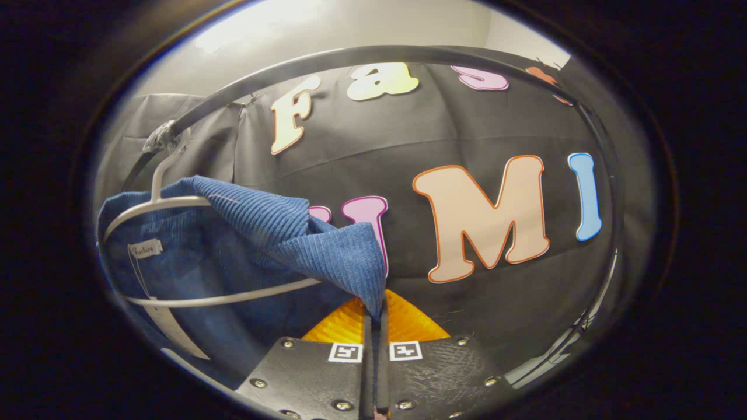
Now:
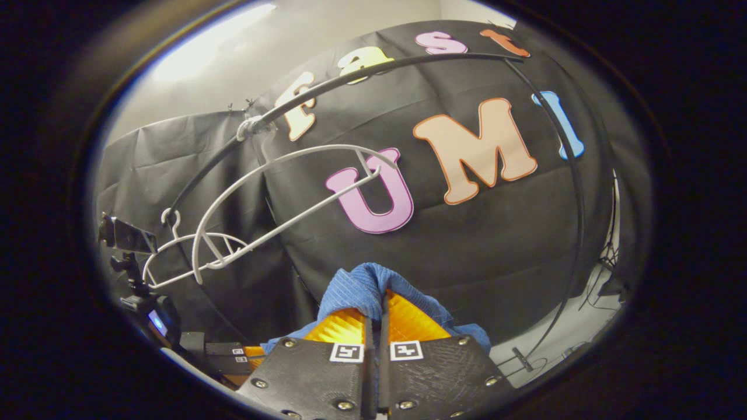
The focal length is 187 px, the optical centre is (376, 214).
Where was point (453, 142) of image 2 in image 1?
[461, 207]
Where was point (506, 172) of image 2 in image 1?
[512, 254]
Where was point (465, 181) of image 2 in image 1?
[460, 258]
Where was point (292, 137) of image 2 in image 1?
[273, 150]
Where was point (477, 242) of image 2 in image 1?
[451, 323]
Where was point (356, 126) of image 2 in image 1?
[345, 155]
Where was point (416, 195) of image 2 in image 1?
[394, 261]
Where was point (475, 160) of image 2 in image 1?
[480, 234]
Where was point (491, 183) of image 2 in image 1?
[491, 265]
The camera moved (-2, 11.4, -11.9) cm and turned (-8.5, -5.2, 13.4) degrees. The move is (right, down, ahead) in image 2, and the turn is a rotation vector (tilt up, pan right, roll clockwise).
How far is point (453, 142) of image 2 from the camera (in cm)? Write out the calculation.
Match in image 1: (461, 207)
Lens distortion: too large to triangulate
Estimated depth ~ 47.1 cm
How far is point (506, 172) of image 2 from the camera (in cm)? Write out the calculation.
Match in image 1: (512, 254)
Lens distortion: too large to triangulate
Estimated depth ~ 44.7 cm
